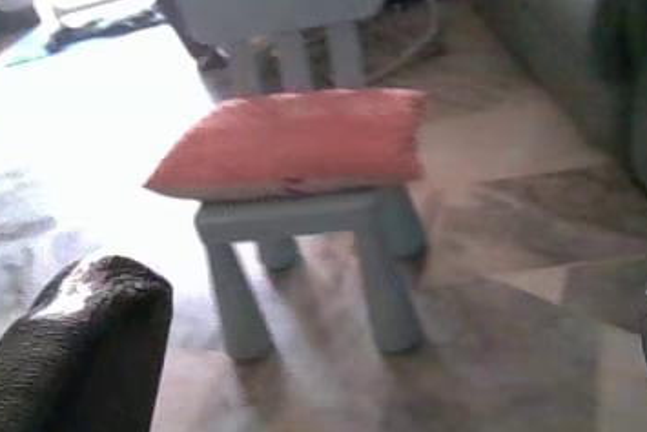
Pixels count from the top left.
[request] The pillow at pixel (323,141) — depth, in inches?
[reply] 42.6 in.
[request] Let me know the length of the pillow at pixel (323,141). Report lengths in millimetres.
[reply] 392 mm.
